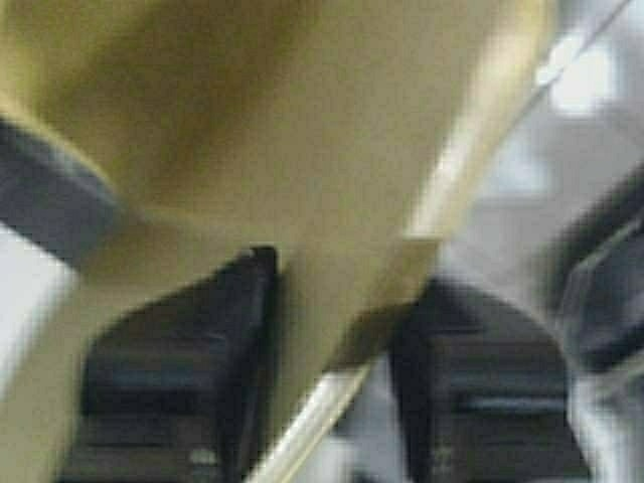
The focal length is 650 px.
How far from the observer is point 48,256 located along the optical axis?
0.964 meters

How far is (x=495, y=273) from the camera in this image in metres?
1.057

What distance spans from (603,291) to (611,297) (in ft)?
0.053

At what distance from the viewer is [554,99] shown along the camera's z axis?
2.915 ft

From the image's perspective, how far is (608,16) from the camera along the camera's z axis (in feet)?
2.694

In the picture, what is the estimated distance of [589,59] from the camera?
853 millimetres

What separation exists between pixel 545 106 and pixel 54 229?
753 millimetres

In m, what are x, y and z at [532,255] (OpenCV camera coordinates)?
(0.285, 0.043, 1.028)

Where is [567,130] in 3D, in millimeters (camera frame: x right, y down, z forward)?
(300, -137, 910)

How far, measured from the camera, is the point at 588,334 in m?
1.091

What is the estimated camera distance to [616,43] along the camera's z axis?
0.837m

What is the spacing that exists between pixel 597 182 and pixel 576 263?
144 millimetres

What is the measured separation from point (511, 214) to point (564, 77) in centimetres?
22.3

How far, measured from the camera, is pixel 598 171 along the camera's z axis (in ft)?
3.068

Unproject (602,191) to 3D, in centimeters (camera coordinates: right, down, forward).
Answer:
(36.5, -5.3, 95.1)

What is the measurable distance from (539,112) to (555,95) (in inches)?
1.25

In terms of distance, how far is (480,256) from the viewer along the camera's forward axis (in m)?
1.045

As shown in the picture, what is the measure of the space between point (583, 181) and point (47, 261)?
2.602 feet
